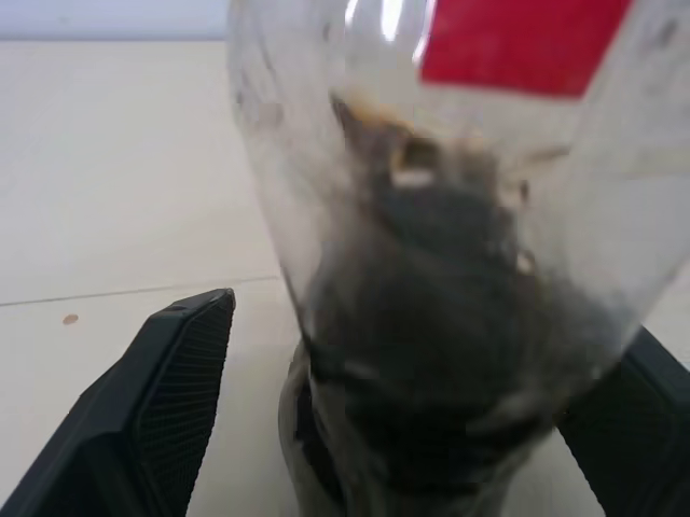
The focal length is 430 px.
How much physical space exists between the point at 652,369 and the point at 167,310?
0.271 feet

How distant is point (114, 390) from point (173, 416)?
1.0cm

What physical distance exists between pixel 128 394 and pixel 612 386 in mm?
77

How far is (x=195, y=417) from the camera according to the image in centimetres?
7.5

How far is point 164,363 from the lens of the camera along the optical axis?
0.217ft

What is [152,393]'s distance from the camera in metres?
0.06

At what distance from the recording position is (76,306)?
0.15 meters

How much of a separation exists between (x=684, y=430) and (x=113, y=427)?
0.08 meters

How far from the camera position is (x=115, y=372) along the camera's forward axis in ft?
0.21

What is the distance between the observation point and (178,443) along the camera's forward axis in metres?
0.07

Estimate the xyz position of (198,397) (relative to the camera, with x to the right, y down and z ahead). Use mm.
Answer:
(-26, 25, 77)

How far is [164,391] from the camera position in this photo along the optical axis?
0.07 meters

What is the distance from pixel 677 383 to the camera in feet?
0.21

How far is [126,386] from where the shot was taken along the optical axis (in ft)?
0.20

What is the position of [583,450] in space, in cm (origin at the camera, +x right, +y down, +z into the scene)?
(4.4, 3.5, 7.8)

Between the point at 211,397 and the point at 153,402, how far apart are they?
23 mm

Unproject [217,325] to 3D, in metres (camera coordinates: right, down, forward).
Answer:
(-0.026, 0.013, 0.090)
